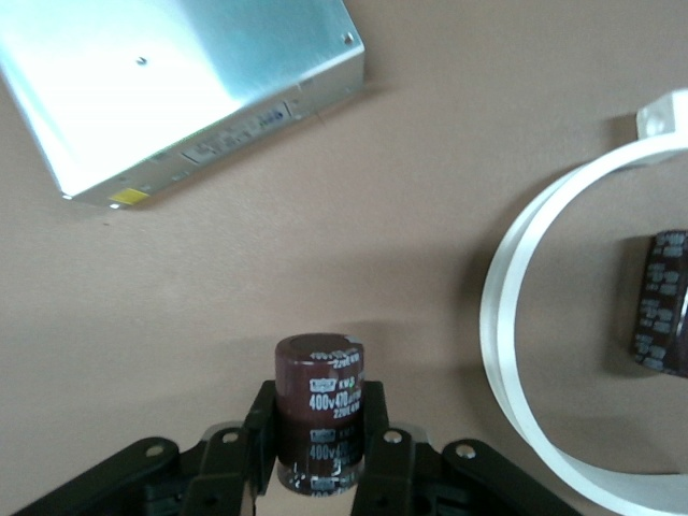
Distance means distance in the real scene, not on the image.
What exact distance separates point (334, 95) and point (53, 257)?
6.10 inches

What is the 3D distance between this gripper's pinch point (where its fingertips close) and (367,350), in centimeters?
4.4

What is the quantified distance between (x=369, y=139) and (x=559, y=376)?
0.145 metres

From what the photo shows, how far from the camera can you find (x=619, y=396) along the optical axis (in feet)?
0.650

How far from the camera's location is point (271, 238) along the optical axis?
0.650 ft

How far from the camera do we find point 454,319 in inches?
7.78

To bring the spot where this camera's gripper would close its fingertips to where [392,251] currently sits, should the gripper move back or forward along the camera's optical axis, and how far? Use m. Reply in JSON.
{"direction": "forward", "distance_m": 0.033}

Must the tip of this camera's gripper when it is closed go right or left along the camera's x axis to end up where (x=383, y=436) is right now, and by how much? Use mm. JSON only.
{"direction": "right", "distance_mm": 20}

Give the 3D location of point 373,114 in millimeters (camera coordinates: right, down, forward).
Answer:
(12, -70, 197)

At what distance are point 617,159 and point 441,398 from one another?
0.424ft

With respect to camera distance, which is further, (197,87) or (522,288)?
(522,288)

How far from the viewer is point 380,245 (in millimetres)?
198

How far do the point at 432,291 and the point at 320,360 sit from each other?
3.41 inches

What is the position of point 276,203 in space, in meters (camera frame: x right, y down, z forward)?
(-0.034, -0.028, 0.198)

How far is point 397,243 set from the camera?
19.7 cm

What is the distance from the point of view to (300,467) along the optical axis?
0.429 feet

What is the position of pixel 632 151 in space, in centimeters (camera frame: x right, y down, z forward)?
(11.7, -4.6, 17.0)

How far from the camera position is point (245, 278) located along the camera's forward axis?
199 mm

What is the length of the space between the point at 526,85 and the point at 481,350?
12.7 centimetres

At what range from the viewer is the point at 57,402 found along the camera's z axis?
0.658ft

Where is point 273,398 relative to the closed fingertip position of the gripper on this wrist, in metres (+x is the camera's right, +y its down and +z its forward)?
(-0.016, -0.014, -0.018)

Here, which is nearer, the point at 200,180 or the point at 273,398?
the point at 273,398

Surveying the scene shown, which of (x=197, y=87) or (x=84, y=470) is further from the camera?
(x=84, y=470)

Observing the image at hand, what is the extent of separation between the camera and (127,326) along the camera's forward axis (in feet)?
0.655

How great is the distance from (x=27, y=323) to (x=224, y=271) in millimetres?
99
